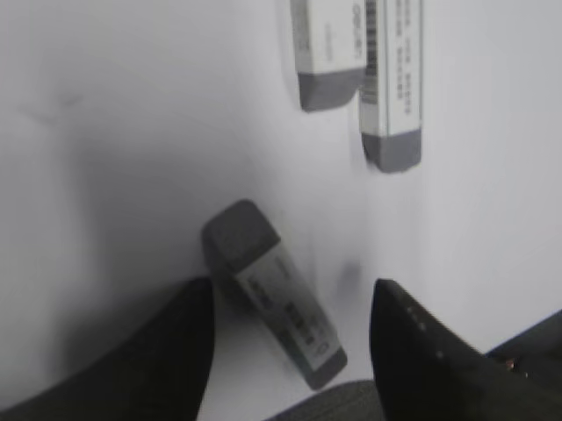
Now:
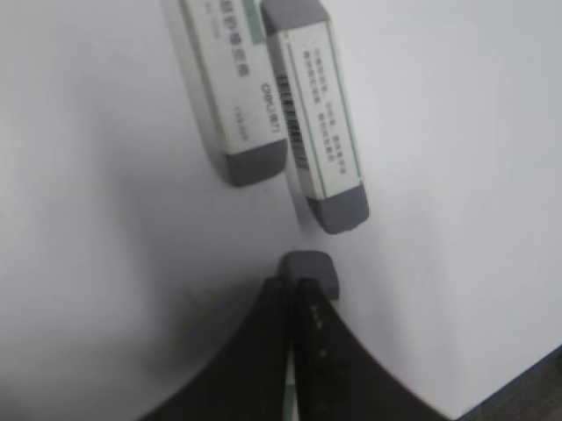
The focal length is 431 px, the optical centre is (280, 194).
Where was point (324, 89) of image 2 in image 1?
[407, 22]
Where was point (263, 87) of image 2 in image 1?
[355, 8]
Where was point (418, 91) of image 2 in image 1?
[477, 47]
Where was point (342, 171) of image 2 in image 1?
[407, 111]
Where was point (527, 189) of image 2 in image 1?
[547, 163]
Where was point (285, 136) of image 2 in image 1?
[365, 65]
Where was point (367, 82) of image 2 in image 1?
[436, 29]
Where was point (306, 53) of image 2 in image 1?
out of view
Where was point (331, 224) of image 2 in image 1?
[386, 162]
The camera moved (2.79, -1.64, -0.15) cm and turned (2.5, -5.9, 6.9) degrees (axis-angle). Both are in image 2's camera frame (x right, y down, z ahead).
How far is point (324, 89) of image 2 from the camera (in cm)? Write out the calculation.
Same point in image 1: (407, 22)
Lens distortion: small
Without the rotation = (407, 22) rotated by (-2.5, 5.9, -6.9) degrees = (433, 21)
Parallax in x = 433 − 324 = 109 px
Pixels from centre = 433 − 280 = 153 px
Depth = (focal length × move right − pixels from centre × move ahead) ÷ parallax = (431 × 2.79 − 153 × (-0.15)) ÷ 109 = (1202.49 − (-22.95)) ÷ 109 = 1225.44 ÷ 109 = 11.2 cm
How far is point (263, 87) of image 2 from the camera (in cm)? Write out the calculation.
Same point in image 1: (355, 8)
Lens distortion: small
Without the rotation = (355, 8) rotated by (-2.5, 5.9, -6.9) degrees = (378, 16)
Parallax in x = 378 − 263 = 115 px
Pixels from centre = 378 − 280 = 98 px
Depth = (focal length × move right − pixels from centre × move ahead) ÷ parallax = (431 × 2.79 − 98 × (-0.15)) ÷ 115 = (1202.49 − (-14.7)) ÷ 115 = 1217.19 ÷ 115 = 10.6 cm
